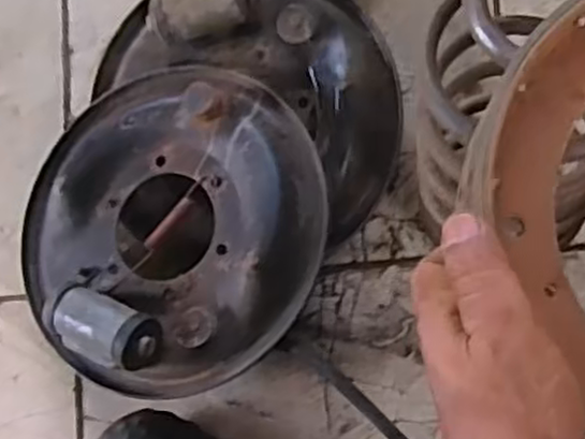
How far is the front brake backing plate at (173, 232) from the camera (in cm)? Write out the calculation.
Opposite edges: (175, 66), (173, 401)
Real size ≈ 27.7 cm
Size in pixels = √((175 − 173)² + (401 − 66)²) = 335 px
Focal length ≈ 780 px
Depth = focal length × real size / size in pixels = 780 × 27.7 / 335 = 64.5 cm
